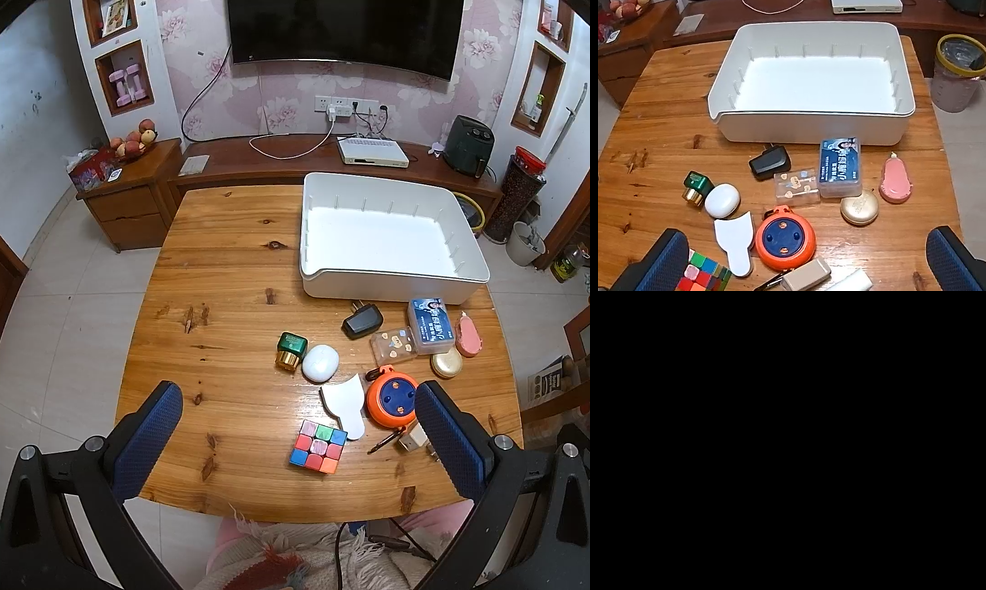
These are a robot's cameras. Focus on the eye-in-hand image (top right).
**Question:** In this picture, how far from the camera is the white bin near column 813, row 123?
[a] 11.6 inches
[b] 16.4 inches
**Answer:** [b] 16.4 inches

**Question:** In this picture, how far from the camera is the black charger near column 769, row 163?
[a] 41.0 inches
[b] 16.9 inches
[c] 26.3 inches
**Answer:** [b] 16.9 inches

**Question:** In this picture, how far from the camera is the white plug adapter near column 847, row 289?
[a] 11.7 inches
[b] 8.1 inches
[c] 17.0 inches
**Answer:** [a] 11.7 inches

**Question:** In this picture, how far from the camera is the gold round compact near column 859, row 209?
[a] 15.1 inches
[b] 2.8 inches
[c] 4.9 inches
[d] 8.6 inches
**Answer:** [a] 15.1 inches

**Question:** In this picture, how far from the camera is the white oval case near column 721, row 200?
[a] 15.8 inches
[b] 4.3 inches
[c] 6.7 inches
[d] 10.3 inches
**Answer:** [a] 15.8 inches

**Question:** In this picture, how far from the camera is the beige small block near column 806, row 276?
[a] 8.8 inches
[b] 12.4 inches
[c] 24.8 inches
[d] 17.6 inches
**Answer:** [b] 12.4 inches

